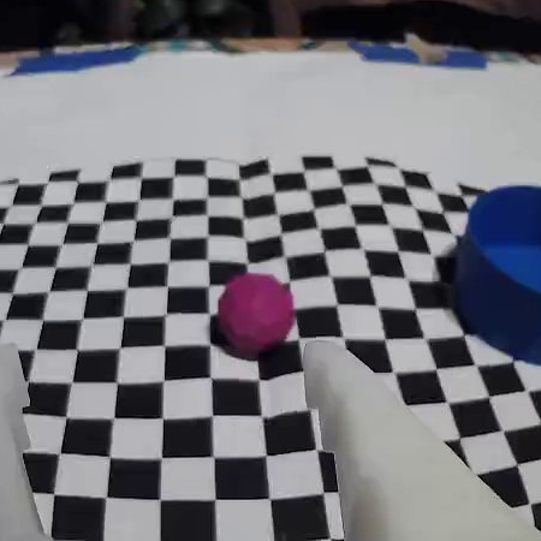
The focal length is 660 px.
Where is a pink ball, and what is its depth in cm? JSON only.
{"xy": [255, 303], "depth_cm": 27.1}
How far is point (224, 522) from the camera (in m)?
0.22
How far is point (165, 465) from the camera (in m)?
0.24
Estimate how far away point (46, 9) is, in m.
0.83
